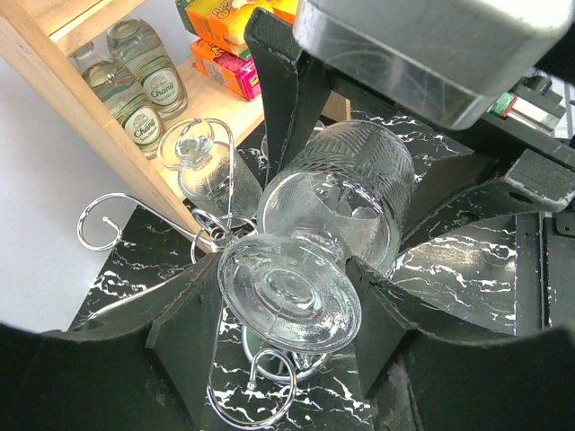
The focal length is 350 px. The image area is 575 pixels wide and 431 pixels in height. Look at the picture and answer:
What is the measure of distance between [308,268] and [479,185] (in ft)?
0.248

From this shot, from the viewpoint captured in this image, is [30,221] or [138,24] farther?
[30,221]

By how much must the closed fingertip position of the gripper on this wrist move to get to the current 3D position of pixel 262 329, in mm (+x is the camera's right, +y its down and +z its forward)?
(-8, 23, -18)

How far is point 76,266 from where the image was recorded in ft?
1.994

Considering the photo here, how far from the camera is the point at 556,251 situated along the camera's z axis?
539mm

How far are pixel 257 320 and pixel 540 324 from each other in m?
0.539

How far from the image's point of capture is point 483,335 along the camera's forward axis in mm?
67

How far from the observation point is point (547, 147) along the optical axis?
4.58 inches

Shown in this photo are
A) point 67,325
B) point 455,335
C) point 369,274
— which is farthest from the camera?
point 67,325

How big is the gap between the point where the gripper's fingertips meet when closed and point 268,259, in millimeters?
29

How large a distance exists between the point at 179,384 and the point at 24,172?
54.0 centimetres

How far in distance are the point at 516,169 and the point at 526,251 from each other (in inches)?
21.05

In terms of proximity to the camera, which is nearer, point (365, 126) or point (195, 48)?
point (365, 126)

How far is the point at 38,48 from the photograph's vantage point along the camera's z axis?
0.254 m

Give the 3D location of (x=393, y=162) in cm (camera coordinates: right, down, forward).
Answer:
(4.2, -2.3, 14.2)

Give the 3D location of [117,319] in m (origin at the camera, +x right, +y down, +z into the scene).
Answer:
(-0.038, 0.022, 0.077)

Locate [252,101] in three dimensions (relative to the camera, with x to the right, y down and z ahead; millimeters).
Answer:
(-53, -171, 507)

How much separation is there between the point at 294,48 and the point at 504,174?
8.8 cm

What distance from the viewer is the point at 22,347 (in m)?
0.040

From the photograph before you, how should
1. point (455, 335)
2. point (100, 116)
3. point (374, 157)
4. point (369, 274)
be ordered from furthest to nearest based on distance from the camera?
point (100, 116) → point (374, 157) → point (369, 274) → point (455, 335)

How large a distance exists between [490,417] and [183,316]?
0.069 meters

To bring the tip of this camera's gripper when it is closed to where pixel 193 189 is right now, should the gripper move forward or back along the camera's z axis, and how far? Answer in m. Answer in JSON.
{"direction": "forward", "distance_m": 0.190}

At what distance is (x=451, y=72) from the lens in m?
0.061

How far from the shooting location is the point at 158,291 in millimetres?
99

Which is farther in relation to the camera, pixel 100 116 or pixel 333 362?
pixel 333 362

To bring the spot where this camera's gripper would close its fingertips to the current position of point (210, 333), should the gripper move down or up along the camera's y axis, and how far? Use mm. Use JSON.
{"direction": "down", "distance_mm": 21}

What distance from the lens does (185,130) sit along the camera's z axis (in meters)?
0.316
